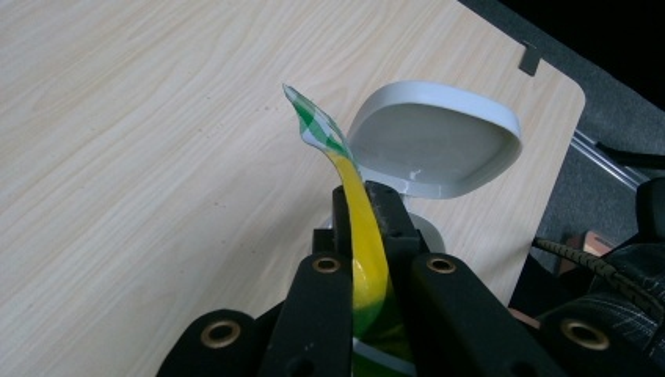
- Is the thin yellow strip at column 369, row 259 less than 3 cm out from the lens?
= No
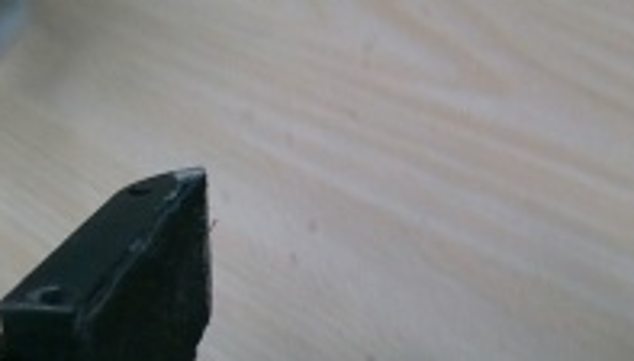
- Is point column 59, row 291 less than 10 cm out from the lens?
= Yes
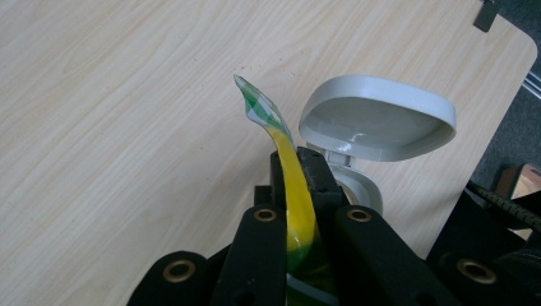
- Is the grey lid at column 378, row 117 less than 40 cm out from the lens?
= Yes
